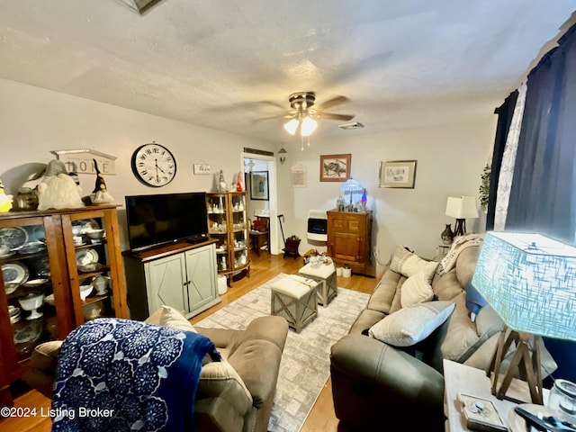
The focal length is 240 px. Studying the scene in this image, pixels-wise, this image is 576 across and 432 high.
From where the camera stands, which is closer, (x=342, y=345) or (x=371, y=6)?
(x=371, y=6)

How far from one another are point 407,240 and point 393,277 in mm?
1386

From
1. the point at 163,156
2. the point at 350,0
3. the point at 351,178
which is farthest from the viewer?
the point at 351,178

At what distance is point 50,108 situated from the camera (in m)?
2.02

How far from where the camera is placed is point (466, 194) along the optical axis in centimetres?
341

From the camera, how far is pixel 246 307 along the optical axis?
3.04 meters

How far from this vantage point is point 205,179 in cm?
348

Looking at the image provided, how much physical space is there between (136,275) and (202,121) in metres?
2.02

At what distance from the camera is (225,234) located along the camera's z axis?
3.60 metres

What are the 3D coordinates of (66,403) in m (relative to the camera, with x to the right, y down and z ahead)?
(-0.82, 0.70, 0.88)

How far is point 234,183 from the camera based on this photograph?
396cm

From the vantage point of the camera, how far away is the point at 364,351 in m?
1.35

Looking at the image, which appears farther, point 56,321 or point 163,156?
point 163,156

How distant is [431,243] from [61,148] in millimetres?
4711

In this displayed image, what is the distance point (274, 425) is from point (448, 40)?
101 inches

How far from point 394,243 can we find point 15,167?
4608 mm

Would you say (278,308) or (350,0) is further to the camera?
(278,308)

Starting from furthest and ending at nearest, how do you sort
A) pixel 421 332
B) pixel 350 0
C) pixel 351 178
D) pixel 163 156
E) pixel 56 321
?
pixel 351 178 > pixel 163 156 > pixel 56 321 > pixel 421 332 > pixel 350 0

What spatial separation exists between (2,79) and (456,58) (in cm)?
326

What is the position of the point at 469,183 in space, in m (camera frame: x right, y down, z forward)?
(2.59, -0.47, 3.37)

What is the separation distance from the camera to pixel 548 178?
1.36 metres

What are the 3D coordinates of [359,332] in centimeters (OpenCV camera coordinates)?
(54, 88, 178)

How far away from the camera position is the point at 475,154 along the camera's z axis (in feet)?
10.8
